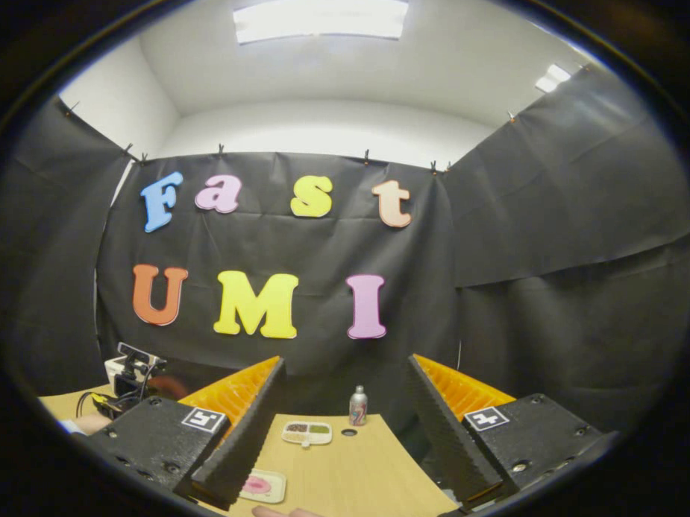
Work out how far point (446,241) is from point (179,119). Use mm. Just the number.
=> 2607
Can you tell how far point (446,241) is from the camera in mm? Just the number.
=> 1105
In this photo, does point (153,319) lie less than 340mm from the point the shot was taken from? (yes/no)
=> No.
